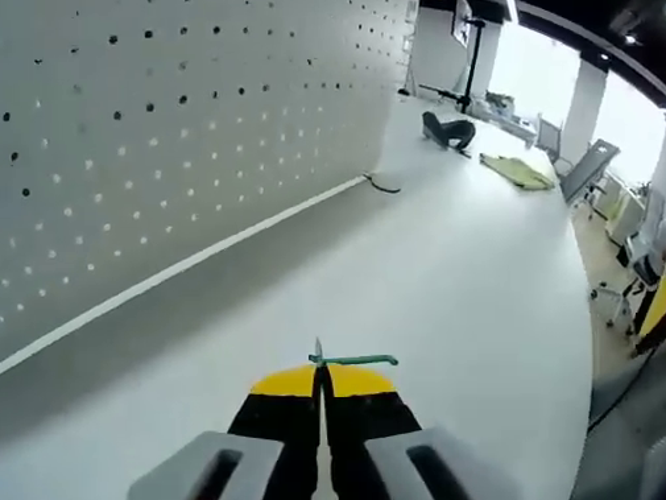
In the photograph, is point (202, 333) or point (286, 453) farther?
point (202, 333)

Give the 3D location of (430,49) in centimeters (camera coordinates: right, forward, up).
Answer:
(190.7, 400.0, 369.6)

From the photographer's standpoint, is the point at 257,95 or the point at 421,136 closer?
the point at 257,95

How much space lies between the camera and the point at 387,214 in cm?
36.7

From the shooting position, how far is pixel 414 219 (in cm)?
36.9

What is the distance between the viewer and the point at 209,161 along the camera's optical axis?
0.667 feet

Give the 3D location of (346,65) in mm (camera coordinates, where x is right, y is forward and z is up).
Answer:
(18, 263, 206)

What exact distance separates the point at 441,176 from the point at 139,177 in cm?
51.3

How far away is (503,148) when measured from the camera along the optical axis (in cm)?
91.9

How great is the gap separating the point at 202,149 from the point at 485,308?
30.6 cm

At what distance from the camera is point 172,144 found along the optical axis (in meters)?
0.168

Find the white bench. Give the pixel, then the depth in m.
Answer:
[441, 294], 0.265 m

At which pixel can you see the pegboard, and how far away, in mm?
(151, 110), 140 mm

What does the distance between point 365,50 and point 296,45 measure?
0.118 metres

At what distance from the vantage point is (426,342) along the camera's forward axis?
0.219 m

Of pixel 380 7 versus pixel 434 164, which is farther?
pixel 434 164

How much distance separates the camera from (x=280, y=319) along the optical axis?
217 mm

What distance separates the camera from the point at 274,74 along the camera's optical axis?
20.4cm

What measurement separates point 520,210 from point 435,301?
1.235ft

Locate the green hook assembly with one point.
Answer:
(351,362)
